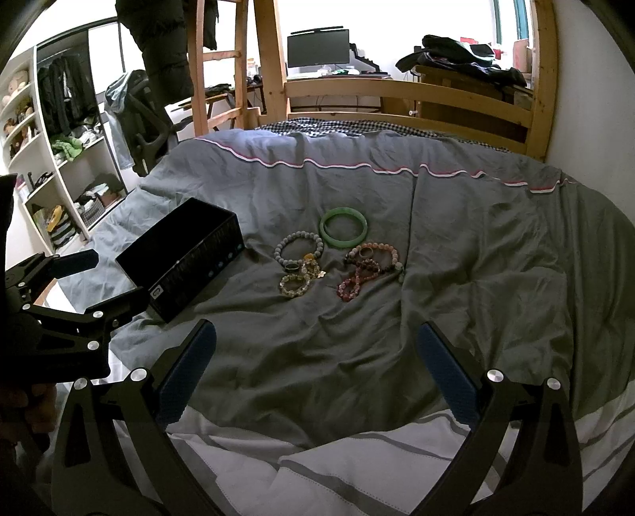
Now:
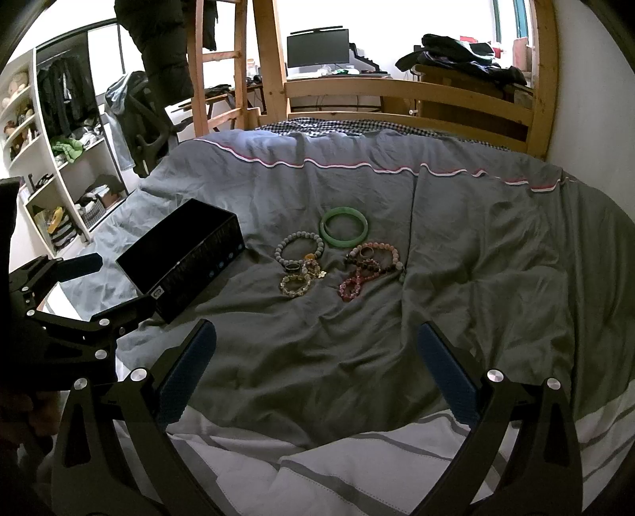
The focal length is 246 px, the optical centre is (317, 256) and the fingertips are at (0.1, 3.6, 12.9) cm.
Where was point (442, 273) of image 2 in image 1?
[441, 273]
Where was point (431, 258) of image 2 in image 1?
[430, 258]
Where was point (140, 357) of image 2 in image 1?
[139, 356]
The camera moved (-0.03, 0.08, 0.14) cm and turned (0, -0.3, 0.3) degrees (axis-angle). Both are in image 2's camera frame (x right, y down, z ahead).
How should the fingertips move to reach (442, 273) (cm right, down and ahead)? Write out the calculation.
Match in image 1: (441, 273)
Lens distortion: small
Without the rotation = (441, 273) rotated by (0, 0.3, -0.3) degrees = (443, 272)
Shift in x = 443 - 442 = 1 px, too small to triangulate
Depth by eye: about 28.3 cm
Right of the camera: about 15.8 cm
Down from the camera: about 2.1 cm
Offset = (right, down, depth) - fingertips = (15.8, 2.1, 28.3) - (0.1, 3.6, 12.9) = (15.7, -1.5, 15.4) cm
Would the fingertips close on that exact spot? no
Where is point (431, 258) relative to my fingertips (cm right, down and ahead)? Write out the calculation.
Match in image 1: (430, 258)
Lens distortion: small
Without the rotation = (430, 258) rotated by (0, 0.3, -0.3) degrees = (432, 257)
Shift in x = 432 - 431 = 1 px, too small to triangulate
Depth by eye: about 30.2 cm
Right of the camera: about 15.2 cm
Down from the camera: about 0.2 cm
Offset = (right, down, depth) - fingertips = (15.2, 0.2, 30.2) - (0.1, 3.6, 12.9) = (15.1, -3.4, 17.3) cm
Would the fingertips close on that exact spot? no
